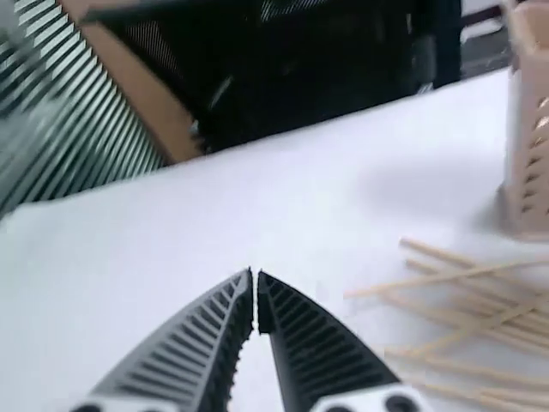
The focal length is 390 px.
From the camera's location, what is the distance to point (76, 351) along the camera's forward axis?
359mm

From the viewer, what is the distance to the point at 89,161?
855 millimetres

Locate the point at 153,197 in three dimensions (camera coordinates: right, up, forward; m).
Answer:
(-0.144, 0.005, 0.499)

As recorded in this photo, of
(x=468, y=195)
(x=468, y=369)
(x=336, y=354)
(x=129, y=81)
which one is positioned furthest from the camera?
(x=129, y=81)

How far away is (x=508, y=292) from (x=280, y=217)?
0.202 meters

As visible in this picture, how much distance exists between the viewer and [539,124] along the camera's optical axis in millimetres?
232

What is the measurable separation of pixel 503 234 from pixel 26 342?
0.444m

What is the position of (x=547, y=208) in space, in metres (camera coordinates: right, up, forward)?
(0.203, -0.005, 0.281)

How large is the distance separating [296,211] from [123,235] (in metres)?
0.216

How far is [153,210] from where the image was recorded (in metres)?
0.478

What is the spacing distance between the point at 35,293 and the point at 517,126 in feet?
1.591

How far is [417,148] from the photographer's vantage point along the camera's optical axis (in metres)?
0.393

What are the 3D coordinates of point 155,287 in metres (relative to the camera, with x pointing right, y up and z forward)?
(-0.108, -0.085, 0.383)

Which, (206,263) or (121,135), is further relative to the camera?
(121,135)

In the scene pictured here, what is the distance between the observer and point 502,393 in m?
0.230

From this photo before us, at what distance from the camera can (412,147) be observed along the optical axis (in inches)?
15.65

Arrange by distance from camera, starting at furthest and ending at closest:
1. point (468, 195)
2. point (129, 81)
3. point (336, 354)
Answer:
point (129, 81)
point (468, 195)
point (336, 354)

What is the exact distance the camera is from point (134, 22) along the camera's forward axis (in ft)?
2.123

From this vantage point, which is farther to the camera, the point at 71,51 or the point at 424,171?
the point at 71,51

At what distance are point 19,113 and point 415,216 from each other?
72.8 cm

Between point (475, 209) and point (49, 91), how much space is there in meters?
0.801

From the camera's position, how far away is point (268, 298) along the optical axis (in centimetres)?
11.6

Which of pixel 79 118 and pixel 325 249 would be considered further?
pixel 79 118
